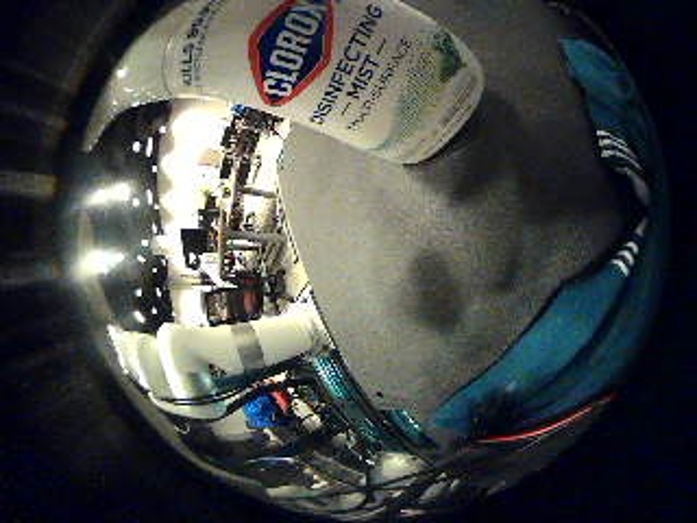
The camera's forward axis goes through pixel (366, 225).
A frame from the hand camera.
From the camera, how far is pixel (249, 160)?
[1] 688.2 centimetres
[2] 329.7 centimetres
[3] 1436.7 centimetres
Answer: 2
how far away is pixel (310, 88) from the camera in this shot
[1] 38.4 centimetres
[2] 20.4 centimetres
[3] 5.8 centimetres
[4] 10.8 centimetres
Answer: 3
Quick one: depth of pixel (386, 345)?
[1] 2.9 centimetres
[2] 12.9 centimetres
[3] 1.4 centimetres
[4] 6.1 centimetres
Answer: 2
